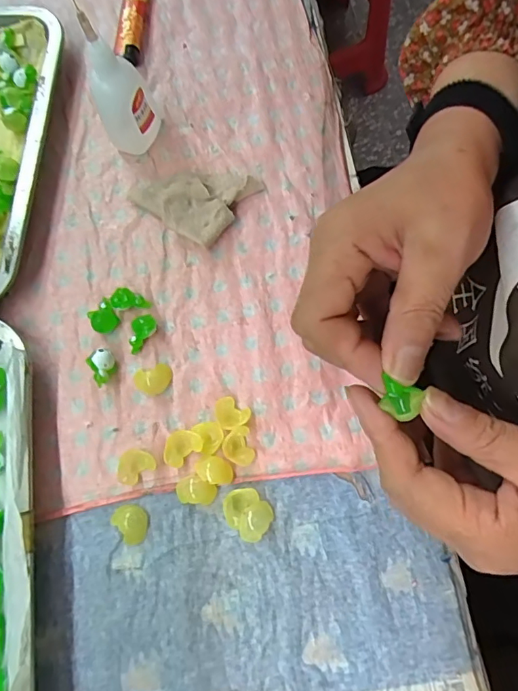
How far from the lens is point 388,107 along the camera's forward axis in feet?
3.726

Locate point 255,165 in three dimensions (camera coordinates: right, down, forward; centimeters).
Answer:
(-0.3, -13.2, 35.3)

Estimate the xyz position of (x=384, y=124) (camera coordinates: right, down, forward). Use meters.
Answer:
(0.299, -0.528, 1.134)

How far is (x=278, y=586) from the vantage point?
0.278 meters

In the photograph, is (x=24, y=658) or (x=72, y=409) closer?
(x=24, y=658)

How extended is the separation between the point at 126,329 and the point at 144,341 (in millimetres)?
17

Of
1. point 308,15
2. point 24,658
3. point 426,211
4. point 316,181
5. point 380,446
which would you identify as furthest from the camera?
point 308,15

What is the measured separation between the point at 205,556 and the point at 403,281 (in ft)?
0.626

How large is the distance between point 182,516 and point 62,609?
0.084 meters

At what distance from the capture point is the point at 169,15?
387mm

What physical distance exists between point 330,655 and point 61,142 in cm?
38.8

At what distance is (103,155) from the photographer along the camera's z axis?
36.9 centimetres

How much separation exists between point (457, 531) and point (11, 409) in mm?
249

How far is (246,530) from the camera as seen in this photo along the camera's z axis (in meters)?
0.280

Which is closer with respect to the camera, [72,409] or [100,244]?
[72,409]

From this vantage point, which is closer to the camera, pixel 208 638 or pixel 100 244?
pixel 208 638

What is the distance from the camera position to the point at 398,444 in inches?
8.98

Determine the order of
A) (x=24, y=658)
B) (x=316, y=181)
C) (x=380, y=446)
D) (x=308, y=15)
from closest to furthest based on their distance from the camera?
1. (x=380, y=446)
2. (x=24, y=658)
3. (x=316, y=181)
4. (x=308, y=15)

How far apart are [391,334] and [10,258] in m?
0.255

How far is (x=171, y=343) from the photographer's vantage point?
1.073 feet

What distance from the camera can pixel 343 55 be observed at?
0.983m

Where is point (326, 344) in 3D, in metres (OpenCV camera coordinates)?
(0.031, -0.001, 0.221)

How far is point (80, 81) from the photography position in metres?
0.385
